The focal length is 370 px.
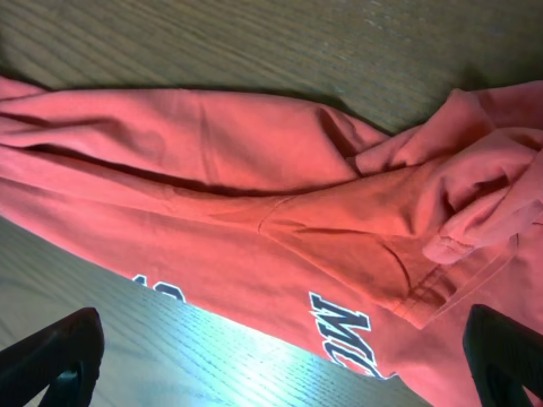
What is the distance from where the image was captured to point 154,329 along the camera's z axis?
33.0 cm

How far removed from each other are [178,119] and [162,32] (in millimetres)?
75

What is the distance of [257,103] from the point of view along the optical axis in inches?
10.27

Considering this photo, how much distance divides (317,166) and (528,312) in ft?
0.507

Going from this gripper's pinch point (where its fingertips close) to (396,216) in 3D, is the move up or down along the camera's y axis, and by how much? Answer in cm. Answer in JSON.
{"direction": "up", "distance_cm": 2.7}

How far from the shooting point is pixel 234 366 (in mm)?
312

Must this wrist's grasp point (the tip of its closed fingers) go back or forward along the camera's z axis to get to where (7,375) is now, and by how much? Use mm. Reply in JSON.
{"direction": "back", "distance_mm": 30}

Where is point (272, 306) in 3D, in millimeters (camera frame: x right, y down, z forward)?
(1, 79, 280)

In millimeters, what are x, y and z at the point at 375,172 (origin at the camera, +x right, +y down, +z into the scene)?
(67, -20, 236)

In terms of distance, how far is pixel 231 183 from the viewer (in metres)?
0.268

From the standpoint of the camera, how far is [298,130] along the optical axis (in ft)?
0.813

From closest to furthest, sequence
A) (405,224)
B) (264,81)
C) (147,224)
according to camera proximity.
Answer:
1. (405,224)
2. (264,81)
3. (147,224)

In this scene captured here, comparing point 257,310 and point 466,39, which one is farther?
point 257,310

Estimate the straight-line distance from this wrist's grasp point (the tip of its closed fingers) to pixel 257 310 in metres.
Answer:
0.197

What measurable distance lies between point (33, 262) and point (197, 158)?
21.8 cm

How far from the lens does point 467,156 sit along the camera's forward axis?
0.582 ft

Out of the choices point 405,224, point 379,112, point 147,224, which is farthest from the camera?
point 147,224

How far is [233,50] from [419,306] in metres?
0.222

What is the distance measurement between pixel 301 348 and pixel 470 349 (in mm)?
216

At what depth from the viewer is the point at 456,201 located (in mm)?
202

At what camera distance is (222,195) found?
275 mm

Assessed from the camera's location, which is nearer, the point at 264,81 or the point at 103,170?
the point at 264,81

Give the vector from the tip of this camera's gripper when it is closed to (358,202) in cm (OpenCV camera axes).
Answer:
(5.2, -3.5, 13.2)

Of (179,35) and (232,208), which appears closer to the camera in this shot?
(232,208)

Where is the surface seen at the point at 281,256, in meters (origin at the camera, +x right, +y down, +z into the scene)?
(0.007, 0.038, 0.265)

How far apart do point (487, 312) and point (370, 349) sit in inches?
7.10

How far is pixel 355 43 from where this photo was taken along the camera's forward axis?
0.250 metres
